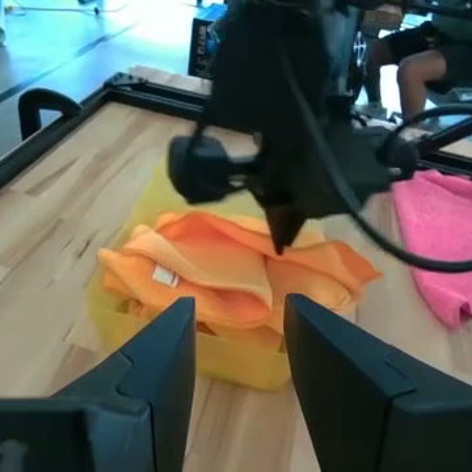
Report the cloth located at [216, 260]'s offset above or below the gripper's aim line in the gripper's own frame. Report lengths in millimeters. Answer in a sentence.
For the arm to point straight at the cloth located at [216, 260], its up/down shift in the end effector's frame is 83 millimeters down.
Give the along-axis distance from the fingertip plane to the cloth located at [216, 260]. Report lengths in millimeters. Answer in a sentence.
Only counting the approach direction, the cloth located at [216, 260] is forward of the fingertip plane by 236 millimeters.
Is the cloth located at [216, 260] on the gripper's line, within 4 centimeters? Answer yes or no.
No
